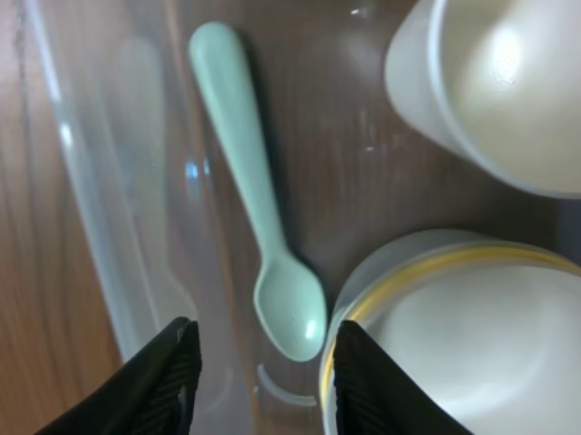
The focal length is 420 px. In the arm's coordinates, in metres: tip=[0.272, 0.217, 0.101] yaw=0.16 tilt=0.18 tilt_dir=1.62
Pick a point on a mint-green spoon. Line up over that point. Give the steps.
Mint-green spoon: at (254, 189)
Spot straight below the gripper: (258, 219)
Gap right in the image ≈ -0.002 m
Gap up in the image ≈ 0.012 m
Image right, in the arm's axes = (cos(yaw), sin(yaw)) = (cos(0.16), sin(0.16)) = (0.987, 0.159)
Image up, in the arm's axes = (-sin(yaw), cos(yaw)) = (-0.159, 0.987)
Move = gap right × image right + gap up × image up = -0.002 × (0.987, 0.159) + 0.012 × (-0.159, 0.987) = (-0.004, 0.012) m
New position = tip + move = (0.272, 0.217) + (-0.004, 0.012) = (0.268, 0.229) m
Distance to move = √((-0.004)² + 0.012²) = 0.013 m
Lined up already (within 0.02 m)? 0.013 < 0.02, so yes
